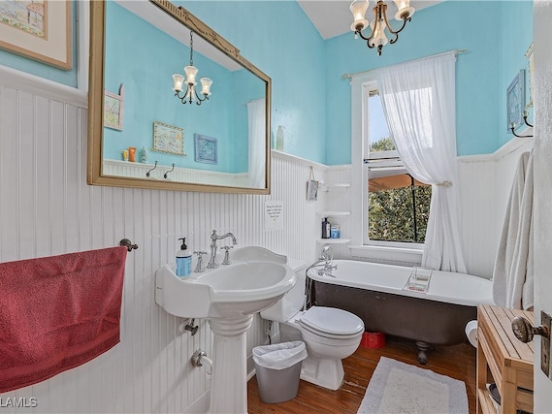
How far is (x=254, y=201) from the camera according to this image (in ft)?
6.35

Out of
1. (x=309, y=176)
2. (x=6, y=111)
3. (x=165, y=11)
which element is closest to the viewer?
(x=6, y=111)

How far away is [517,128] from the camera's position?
70.8 inches

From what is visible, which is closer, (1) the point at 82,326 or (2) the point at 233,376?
(1) the point at 82,326

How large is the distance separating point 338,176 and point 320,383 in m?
2.21

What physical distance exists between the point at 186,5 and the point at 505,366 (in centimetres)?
213

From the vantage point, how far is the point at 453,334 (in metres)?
1.89

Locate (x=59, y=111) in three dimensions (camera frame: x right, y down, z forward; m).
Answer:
(-0.76, -0.34, 0.95)

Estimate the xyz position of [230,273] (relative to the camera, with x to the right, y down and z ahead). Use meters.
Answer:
(-0.26, 0.39, 1.53)

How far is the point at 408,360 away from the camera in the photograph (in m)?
2.07

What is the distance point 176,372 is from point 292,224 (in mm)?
1455

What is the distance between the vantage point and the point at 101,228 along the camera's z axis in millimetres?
1053

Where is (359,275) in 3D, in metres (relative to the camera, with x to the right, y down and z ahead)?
(0.91, 0.74, 2.84)

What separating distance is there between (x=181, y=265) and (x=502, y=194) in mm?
2667

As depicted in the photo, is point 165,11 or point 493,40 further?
point 493,40

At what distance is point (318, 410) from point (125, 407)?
1071mm

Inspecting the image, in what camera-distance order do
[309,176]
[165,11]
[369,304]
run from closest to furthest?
[165,11]
[369,304]
[309,176]

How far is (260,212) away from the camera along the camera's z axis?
199 centimetres

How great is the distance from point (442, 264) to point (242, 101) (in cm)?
242

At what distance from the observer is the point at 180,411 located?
1406 mm

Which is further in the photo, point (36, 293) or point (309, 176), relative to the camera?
point (309, 176)

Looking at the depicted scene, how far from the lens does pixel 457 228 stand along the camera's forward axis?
256 cm

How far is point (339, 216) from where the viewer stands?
10.7 ft
